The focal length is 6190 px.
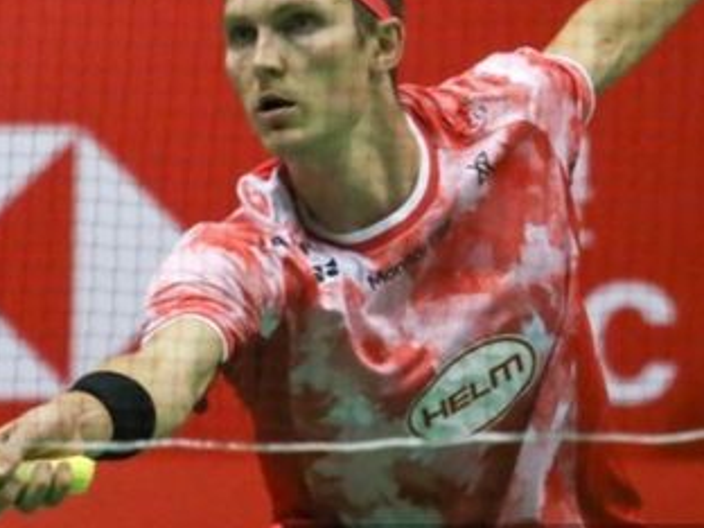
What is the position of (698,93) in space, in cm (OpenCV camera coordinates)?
(94, -46, 1683)

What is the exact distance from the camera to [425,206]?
36.8 feet

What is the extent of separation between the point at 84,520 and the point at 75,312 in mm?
1999

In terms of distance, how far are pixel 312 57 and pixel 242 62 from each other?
0.13 metres

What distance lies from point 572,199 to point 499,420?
50 centimetres

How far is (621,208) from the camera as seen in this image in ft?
54.8

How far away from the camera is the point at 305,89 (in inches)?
434

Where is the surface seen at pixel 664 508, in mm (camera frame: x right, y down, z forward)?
(738, 578, 14643)

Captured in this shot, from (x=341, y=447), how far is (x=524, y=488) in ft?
1.80

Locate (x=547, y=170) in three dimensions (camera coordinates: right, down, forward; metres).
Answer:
(0.36, -0.18, 11.60)

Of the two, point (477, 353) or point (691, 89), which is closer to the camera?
point (477, 353)

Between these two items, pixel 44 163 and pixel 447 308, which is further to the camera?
pixel 44 163

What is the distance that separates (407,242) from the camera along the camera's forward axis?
1112cm

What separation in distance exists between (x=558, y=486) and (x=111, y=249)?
507cm

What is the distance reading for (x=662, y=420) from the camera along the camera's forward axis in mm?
16444

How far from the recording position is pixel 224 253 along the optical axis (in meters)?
10.6

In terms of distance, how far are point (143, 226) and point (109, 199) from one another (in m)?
0.12

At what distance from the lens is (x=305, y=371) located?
1116 cm

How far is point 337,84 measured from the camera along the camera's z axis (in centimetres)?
1114

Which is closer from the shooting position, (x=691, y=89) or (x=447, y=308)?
(x=447, y=308)

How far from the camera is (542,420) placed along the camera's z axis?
1153cm
